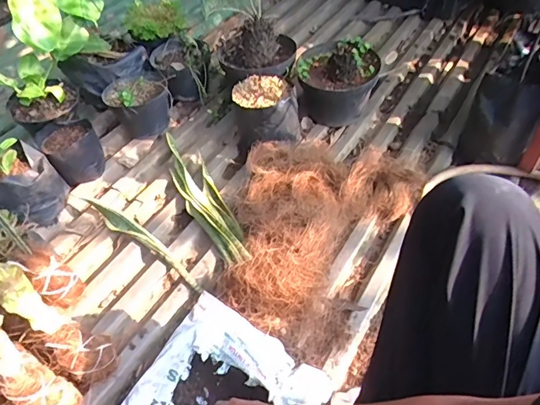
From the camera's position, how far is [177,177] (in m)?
1.058

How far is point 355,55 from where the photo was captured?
1122mm

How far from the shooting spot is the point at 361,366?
765 mm

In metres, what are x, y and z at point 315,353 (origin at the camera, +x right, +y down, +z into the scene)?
(0.081, 0.270, 0.776)

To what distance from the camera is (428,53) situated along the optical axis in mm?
1494

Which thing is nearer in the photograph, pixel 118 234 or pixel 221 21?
pixel 118 234

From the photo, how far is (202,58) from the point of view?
1237mm

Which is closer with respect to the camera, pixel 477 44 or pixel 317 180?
pixel 317 180

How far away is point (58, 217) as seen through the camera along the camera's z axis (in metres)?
1.013

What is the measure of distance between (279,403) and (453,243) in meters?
0.392

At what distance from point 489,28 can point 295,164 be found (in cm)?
105.3

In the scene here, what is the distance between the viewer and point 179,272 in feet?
2.912

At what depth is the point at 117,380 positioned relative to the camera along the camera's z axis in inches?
29.81

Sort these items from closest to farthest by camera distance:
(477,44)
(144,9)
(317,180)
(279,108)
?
(317,180)
(279,108)
(144,9)
(477,44)

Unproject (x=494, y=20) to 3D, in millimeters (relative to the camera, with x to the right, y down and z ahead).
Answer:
(789, -641, 1524)

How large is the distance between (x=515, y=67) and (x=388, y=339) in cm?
78.7

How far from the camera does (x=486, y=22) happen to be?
1499 millimetres

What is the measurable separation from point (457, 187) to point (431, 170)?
2.092 feet

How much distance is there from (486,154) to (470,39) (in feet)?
2.411

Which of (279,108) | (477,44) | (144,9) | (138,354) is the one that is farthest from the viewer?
(477,44)

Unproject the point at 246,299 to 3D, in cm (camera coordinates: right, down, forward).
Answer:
(-4.3, 17.5, 78.6)

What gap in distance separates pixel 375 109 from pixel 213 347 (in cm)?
82.7

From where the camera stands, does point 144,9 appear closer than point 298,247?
No
